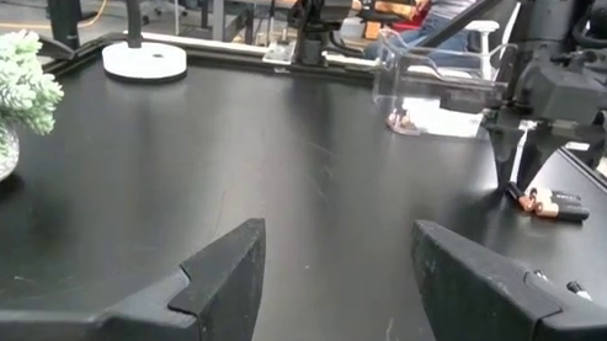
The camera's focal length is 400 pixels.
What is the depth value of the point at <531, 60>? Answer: 37.7 cm.
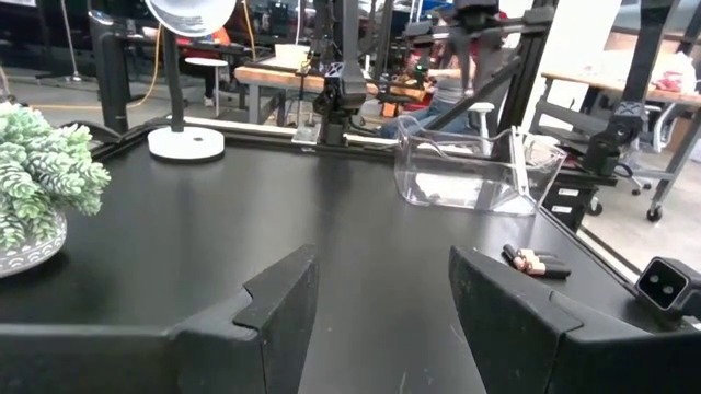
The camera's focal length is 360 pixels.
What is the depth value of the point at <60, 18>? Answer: 405.7 cm.
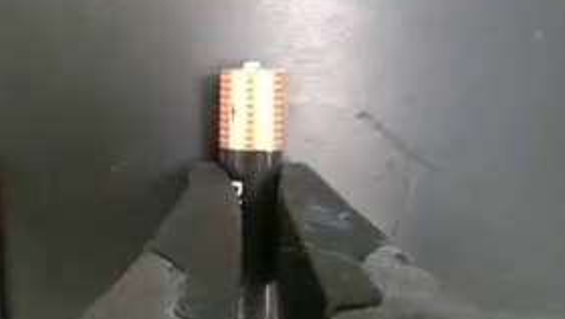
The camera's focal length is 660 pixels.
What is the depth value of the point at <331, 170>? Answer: 11.9 cm.
